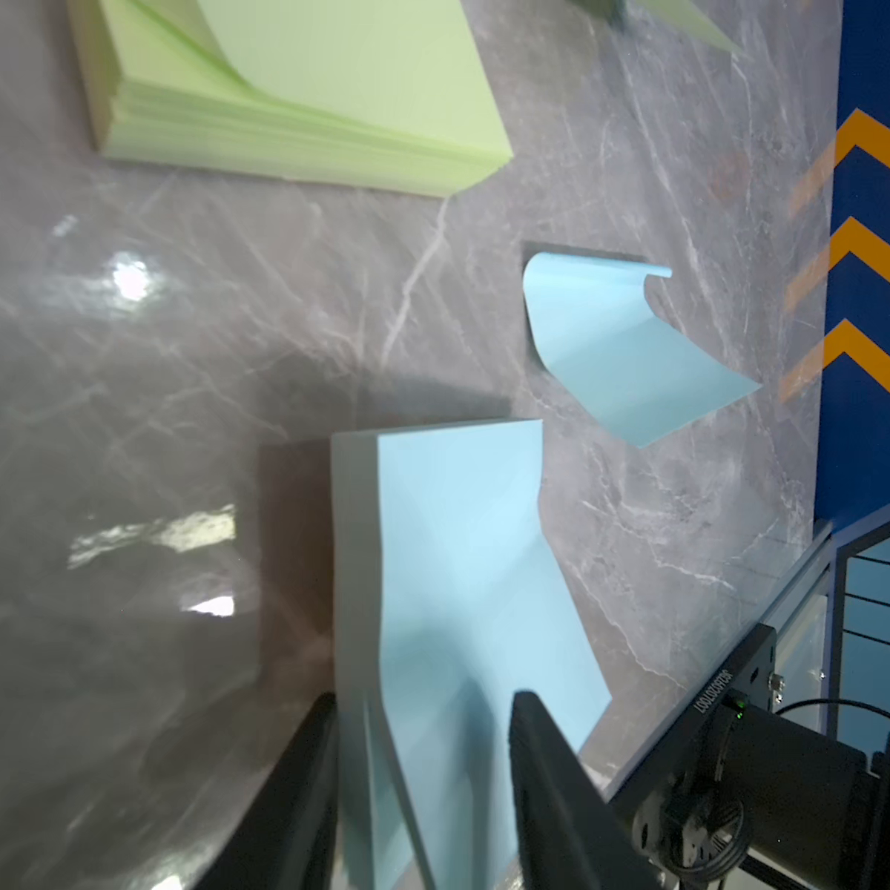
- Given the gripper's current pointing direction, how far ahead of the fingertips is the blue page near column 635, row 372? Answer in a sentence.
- The axial distance from the jaws to the blue page near column 635, row 372 is 9.3 cm.
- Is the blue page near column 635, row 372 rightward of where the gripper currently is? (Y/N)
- Y.
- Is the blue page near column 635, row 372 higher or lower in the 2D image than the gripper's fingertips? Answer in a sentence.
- The blue page near column 635, row 372 is higher in the 2D image.
